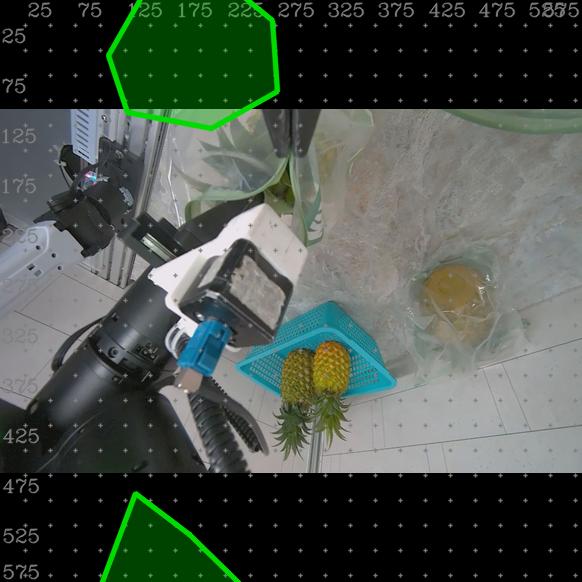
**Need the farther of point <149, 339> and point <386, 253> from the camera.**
I'd go with point <386, 253>.

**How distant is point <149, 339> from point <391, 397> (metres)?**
Roughly 0.670 metres in a straight line.

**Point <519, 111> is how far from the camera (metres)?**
It's roughly 0.294 metres from the lens.

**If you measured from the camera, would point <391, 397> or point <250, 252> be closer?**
Pretty sure it's point <250, 252>.

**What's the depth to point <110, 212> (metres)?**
0.431 metres from the camera.

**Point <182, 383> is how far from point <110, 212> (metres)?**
roughly 0.470 metres

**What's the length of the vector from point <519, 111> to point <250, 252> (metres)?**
That's roughly 0.393 metres.

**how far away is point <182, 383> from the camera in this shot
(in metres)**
About 0.089 metres from the camera.

